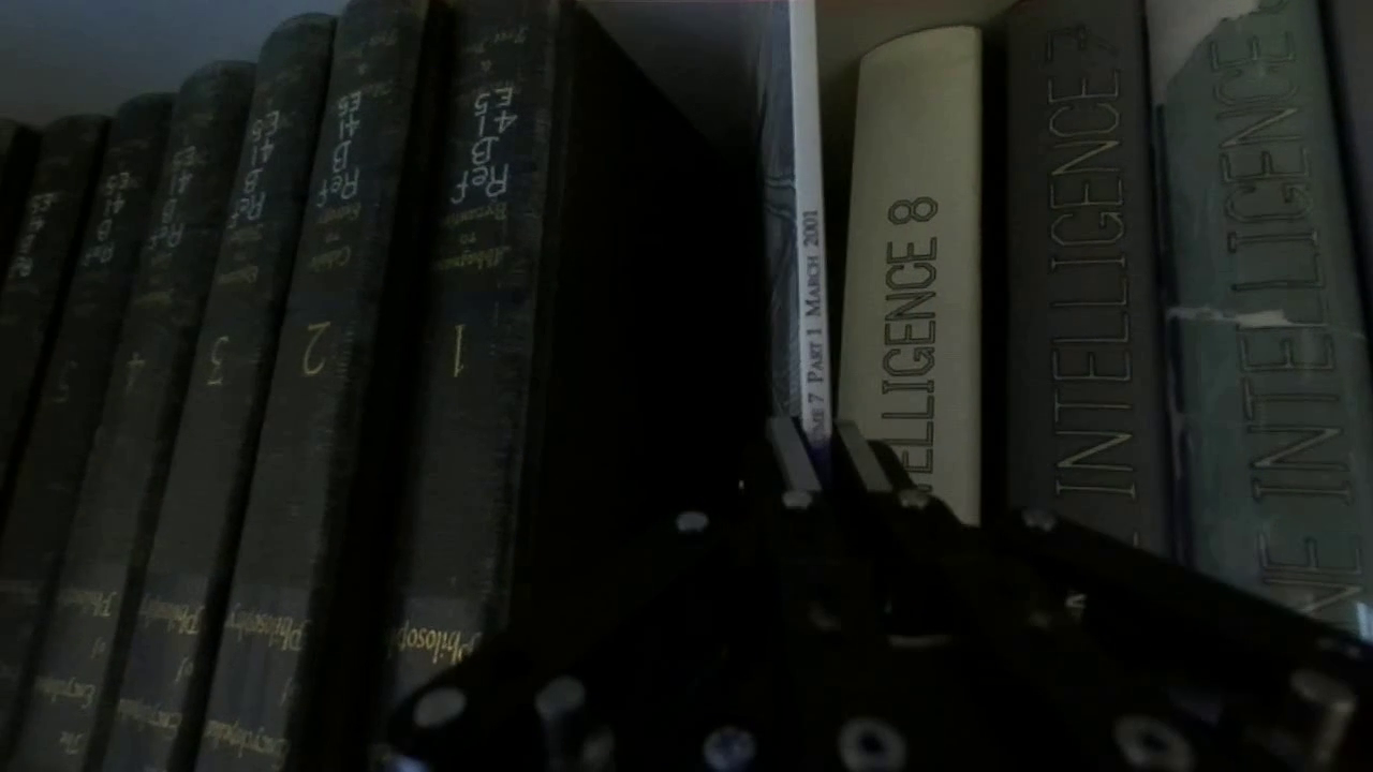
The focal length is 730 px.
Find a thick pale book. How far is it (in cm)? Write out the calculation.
Position in the image: (913, 277)
Endpoints: (846, 275), (980, 275)
Size in the image = 980 − 846 = 134 px
True size ≈ 4.1 cm
Distance = focal length × true size / size in the image = 730 × 4.1 / 134 = 22.3 cm
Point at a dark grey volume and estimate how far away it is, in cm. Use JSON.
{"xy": [1089, 470], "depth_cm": 19.4}
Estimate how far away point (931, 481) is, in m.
0.22
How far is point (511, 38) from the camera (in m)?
0.23
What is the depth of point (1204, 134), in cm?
20.1
